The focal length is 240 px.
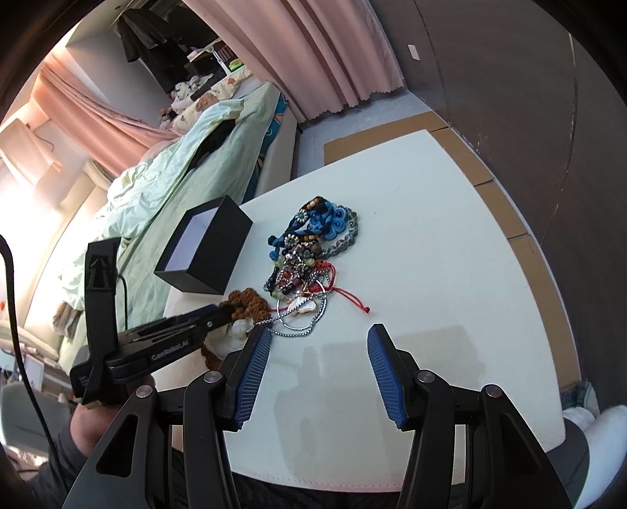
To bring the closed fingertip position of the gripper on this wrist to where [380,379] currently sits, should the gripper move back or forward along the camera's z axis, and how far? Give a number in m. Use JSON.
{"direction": "back", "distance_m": 0.040}

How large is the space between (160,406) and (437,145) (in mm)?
328

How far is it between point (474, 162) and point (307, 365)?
95.8 centimetres

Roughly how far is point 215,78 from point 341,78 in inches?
39.48

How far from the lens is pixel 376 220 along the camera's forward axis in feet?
0.74

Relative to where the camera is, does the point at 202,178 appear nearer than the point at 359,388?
No

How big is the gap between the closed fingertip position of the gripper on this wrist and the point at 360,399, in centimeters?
6.4

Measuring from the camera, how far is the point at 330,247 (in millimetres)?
225

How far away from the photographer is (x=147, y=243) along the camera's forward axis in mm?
553

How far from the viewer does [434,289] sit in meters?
0.16

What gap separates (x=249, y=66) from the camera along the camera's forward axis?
3.613 ft

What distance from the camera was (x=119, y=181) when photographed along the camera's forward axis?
3.662 ft

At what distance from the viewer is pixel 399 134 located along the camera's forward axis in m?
1.02

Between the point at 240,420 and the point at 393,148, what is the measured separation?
312 millimetres

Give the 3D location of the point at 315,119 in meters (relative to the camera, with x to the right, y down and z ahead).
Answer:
(-0.010, -1.132, 1.573)

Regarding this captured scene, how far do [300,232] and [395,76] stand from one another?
63.27 inches

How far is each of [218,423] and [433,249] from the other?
18.5 centimetres

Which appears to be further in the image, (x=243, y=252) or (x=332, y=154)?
(x=332, y=154)

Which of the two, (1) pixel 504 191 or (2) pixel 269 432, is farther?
(1) pixel 504 191

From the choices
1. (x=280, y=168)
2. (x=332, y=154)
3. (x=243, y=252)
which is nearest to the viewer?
(x=243, y=252)

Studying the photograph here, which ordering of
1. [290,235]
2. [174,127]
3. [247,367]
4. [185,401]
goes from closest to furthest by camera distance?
1. [185,401]
2. [247,367]
3. [290,235]
4. [174,127]

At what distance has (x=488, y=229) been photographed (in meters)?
0.16

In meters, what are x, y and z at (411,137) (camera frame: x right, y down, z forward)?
(0.124, -0.173, 0.264)

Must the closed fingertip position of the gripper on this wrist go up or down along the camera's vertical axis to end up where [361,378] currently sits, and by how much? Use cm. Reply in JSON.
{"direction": "down", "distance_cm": 4.1}

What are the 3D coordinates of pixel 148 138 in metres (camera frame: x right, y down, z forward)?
(-1.371, -1.072, 1.391)

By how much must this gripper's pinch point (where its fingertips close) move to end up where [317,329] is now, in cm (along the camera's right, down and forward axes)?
(0.0, 1.3, 6.6)

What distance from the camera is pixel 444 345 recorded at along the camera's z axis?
140 millimetres
